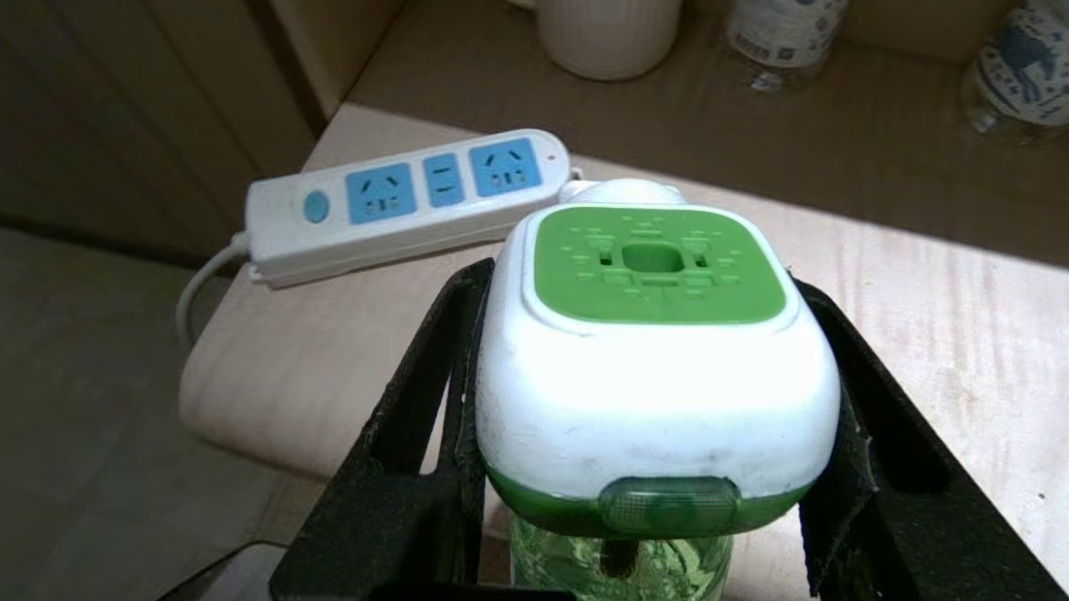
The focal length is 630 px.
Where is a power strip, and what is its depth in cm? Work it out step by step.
Position in the image: (369, 213)
Edges: (248, 238), (570, 174)
Span in the image = √((570 - 248)² + (238 - 174)²) = 328 px
True span ≈ 17.3 cm
Depth = focal length × true span / span in the image = 630 × 17.3 / 328 = 33.2 cm
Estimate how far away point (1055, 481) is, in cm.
30.4
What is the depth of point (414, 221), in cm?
33.8
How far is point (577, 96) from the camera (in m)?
0.422
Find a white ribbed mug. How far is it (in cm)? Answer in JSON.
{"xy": [606, 4], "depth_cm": 37.1}
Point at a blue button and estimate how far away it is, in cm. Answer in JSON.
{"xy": [317, 201], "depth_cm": 34.1}
